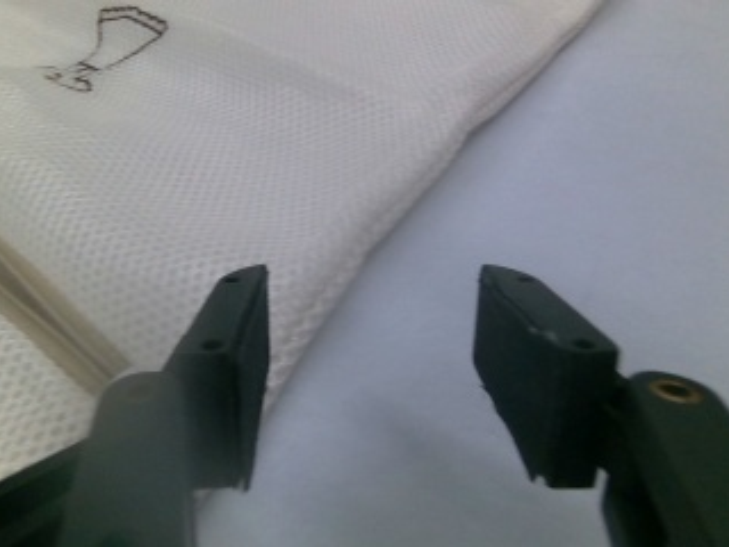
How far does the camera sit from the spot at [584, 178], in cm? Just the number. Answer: 20.7
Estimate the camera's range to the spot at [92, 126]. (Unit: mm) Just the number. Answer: 216
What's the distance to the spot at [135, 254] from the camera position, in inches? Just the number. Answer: 6.4
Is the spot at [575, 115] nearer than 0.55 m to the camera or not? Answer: Yes.
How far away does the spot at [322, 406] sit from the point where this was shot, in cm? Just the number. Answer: 14.3
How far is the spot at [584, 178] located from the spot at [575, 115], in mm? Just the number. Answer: 45
